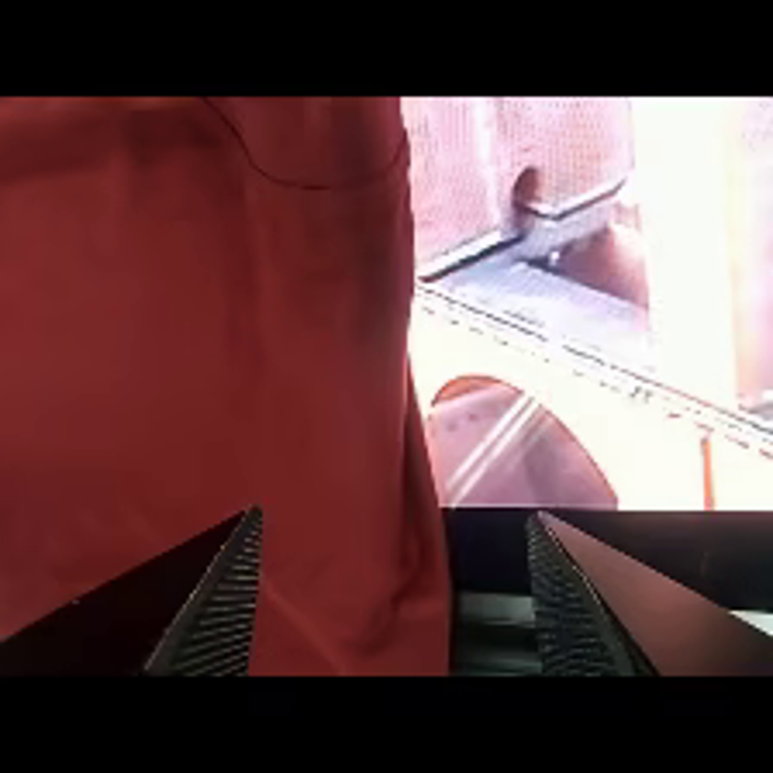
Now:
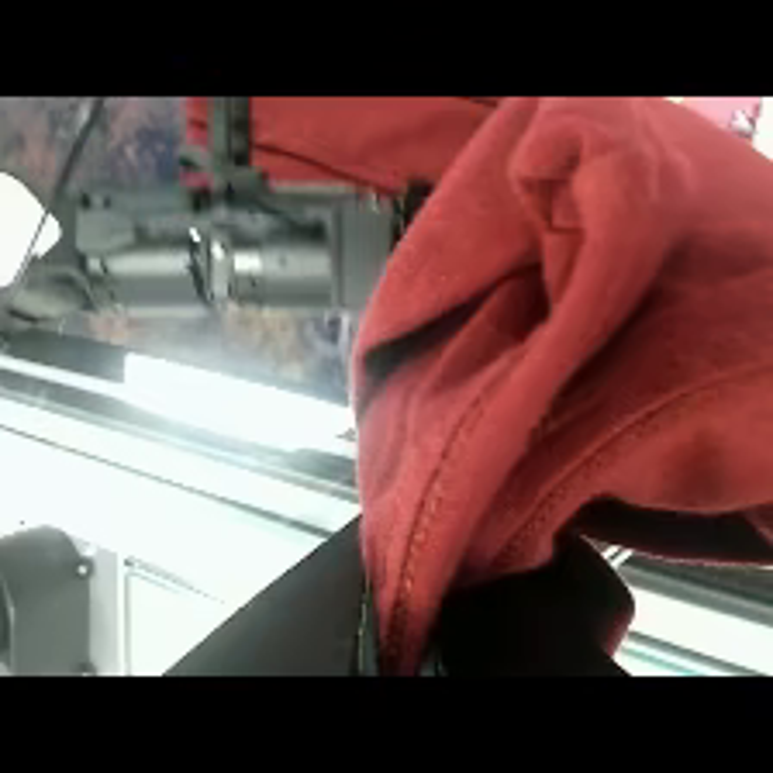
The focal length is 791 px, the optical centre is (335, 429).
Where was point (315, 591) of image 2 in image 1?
on the gripper
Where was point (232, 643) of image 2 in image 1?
on the gripper
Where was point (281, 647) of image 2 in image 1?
on the gripper
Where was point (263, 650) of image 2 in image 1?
on the gripper
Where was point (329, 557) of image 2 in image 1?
on the gripper
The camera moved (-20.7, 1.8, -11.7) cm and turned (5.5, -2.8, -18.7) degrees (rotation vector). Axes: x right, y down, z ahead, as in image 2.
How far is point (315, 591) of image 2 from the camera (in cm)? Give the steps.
Match in image 1: it moves with the camera, so can't triangulate
Estimated depth: about 12.9 cm
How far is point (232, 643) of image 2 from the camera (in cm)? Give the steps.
Match in image 1: it moves with the camera, so can't triangulate
Estimated depth: about 11.0 cm
